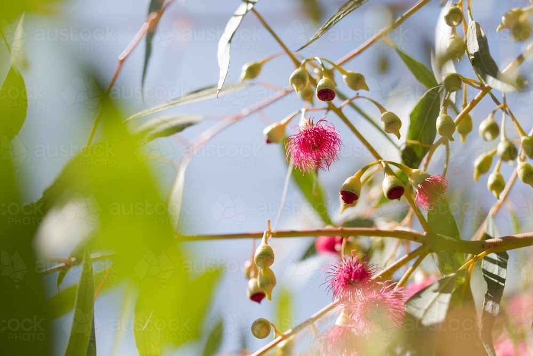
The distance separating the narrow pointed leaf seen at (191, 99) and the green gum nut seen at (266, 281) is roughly twelve centimetres.
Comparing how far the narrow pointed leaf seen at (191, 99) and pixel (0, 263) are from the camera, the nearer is pixel (0, 263).
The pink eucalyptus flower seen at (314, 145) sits forty centimetres from the camera.
